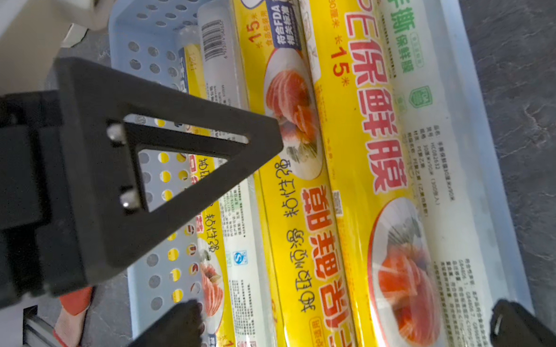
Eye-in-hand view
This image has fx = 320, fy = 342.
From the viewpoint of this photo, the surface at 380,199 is 132 mm away.
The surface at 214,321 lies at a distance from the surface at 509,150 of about 236 mm.
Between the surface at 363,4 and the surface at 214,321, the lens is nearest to the surface at 363,4.
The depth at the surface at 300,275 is 160 mm.
